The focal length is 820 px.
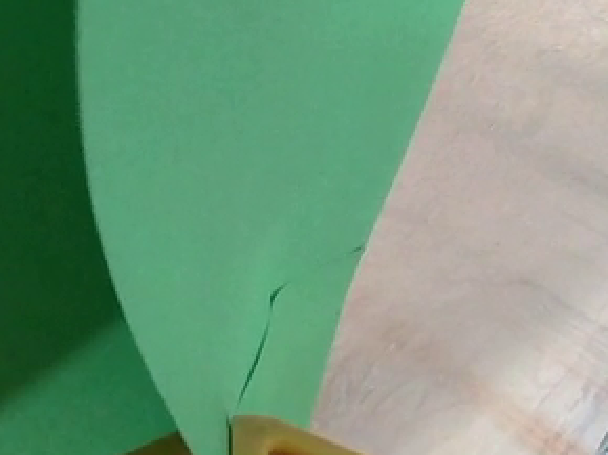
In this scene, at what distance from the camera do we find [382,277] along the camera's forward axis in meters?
0.172

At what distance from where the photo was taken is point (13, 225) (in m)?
0.079

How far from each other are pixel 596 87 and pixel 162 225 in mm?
160

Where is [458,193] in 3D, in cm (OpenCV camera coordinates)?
(3.3, -0.8, 18.0)

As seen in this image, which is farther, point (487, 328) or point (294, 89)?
point (487, 328)

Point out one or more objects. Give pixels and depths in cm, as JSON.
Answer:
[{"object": "paper", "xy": [290, 17], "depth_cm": 9.4}]

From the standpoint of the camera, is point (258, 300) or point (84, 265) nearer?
point (84, 265)

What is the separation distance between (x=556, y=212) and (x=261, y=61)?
174mm

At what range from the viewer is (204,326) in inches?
4.16

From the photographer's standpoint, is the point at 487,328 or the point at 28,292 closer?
the point at 28,292

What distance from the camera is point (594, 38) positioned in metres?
0.198

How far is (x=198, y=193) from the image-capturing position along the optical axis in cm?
9.5

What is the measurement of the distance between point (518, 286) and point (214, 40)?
19.1cm

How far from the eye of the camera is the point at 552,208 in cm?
24.2

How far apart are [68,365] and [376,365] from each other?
10.9cm

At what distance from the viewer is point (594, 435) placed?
0.606 m

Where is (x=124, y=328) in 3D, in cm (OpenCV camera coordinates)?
(-2.2, 1.2, 9.8)

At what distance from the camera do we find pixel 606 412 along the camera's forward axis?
1.967 ft
